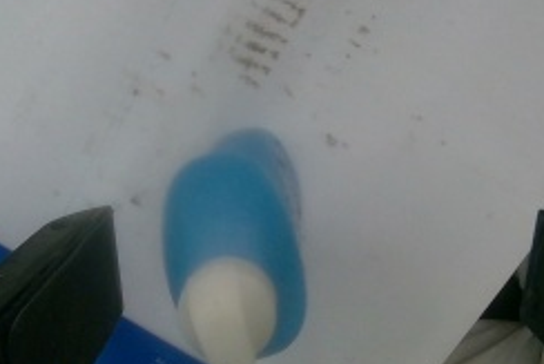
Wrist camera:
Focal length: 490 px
What are the camera-frame x, y, z coordinates of the bottle, in inches? The axes are x right, y down, z forward.
(-0.6, 0.2, 7.1)
